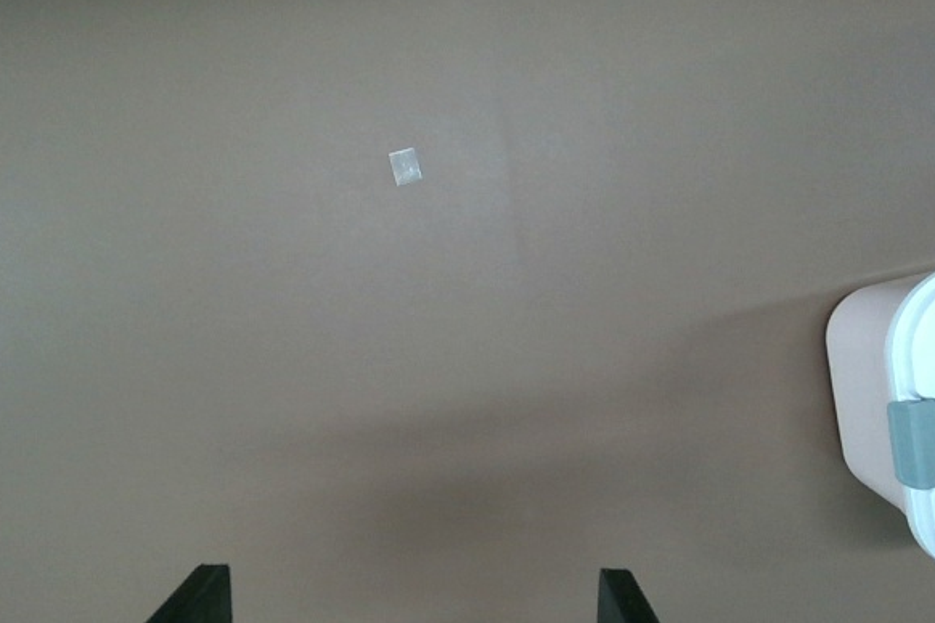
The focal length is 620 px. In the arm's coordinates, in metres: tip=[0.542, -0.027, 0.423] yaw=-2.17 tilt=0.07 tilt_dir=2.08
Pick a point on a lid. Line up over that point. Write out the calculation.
Lid: pixel (927, 331)
Going straight down, the gripper lands at: (460, 344)
Offset right in the image ≈ 0.334 m
Offset up in the image ≈ 0.026 m
Image right, in the arm's axes = (cos(yaw), sin(yaw)) = (cos(-2.17), sin(-2.17)) = (-0.564, -0.826)
Image up, in the arm's axes = (-sin(yaw), cos(yaw)) = (0.826, -0.564)
Move = offset right * image right + offset up * image up = 0.334 * (-0.564, -0.826) + 0.026 * (0.826, -0.564) = (-0.167, -0.291) m
Target = tip + move = (0.542, -0.027) + (-0.167, -0.291) = (0.375, -0.318) m
Distance to move = sqrt((-0.167)^2 + (-0.291)^2) = 0.336 m
Already lined up (within 0.02 m)? 0.336 >= 0.02, so no
